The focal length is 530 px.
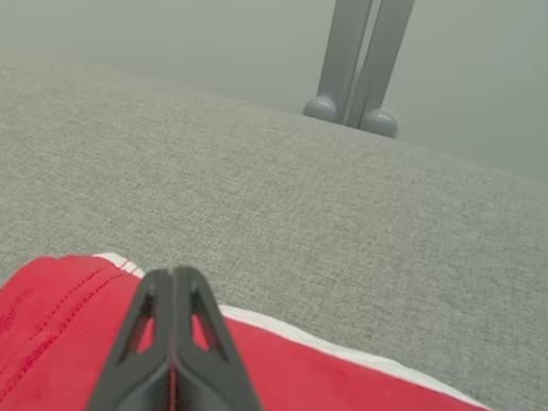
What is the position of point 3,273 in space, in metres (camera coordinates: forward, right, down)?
(0.213, -0.117, 0.029)

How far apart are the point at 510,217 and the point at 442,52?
1.154ft

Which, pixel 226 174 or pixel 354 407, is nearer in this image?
pixel 354 407

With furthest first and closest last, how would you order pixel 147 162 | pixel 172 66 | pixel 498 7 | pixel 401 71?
pixel 172 66, pixel 401 71, pixel 498 7, pixel 147 162

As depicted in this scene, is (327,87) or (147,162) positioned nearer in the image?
(147,162)

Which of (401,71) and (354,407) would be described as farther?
(401,71)

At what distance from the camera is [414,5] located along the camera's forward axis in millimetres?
595

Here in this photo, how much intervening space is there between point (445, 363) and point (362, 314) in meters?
0.034

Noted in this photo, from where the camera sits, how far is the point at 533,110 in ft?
2.019

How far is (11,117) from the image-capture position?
1.035ft

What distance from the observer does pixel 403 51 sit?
0.624 meters

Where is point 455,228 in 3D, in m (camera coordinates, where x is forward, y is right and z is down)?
(0.289, 0.089, 0.012)

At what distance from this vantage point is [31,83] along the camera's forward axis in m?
0.359

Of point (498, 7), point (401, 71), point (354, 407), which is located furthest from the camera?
point (401, 71)

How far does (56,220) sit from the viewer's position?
0.800ft

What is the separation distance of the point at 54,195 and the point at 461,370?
19.8 cm

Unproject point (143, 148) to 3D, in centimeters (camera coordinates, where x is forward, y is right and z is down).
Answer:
(30.6, -7.6, -3.4)

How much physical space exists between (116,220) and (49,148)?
0.080 metres

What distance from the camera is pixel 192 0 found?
2.194ft

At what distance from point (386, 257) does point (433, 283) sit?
0.074 ft

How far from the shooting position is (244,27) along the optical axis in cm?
66.6

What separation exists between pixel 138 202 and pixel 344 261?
103 mm

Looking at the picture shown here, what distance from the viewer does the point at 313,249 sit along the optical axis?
0.254 m
